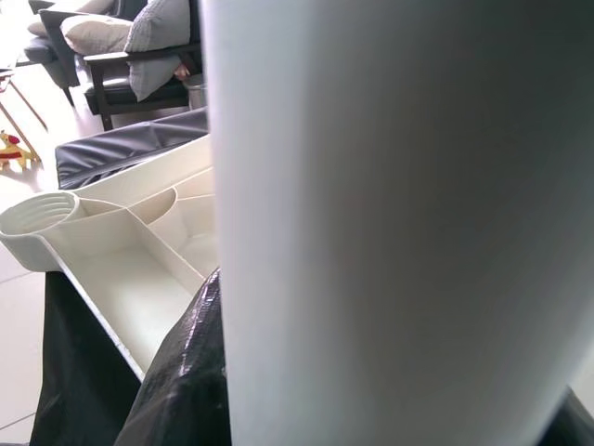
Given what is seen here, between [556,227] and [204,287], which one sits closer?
[556,227]

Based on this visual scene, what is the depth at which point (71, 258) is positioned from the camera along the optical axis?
256mm

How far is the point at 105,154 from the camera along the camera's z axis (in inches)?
17.37

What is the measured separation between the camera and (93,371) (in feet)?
0.692

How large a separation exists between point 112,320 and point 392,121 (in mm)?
219

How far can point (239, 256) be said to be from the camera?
0.061 m

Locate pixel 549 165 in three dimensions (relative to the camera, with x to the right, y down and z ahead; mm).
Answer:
(31, -7, 46)

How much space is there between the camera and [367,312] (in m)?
0.053

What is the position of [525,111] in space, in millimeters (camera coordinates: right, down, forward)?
(27, -13, 44)

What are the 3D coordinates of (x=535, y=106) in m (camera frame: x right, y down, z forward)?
(0.028, -0.013, 0.044)

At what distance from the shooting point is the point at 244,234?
5.9 centimetres

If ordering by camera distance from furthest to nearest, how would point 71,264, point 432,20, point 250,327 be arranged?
point 71,264 → point 250,327 → point 432,20

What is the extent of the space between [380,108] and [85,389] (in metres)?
0.229

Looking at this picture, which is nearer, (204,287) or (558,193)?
(558,193)

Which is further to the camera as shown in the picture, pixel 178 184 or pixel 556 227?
pixel 178 184

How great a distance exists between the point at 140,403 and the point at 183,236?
0.815 feet

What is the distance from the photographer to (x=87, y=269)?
25.0 centimetres

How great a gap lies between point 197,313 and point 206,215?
266 millimetres

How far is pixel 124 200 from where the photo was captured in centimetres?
31.9

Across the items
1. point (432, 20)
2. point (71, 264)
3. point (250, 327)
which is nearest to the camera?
point (432, 20)

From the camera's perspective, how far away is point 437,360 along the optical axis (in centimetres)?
5.6

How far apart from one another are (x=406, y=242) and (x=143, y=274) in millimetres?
237

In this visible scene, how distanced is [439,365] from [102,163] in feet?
1.482
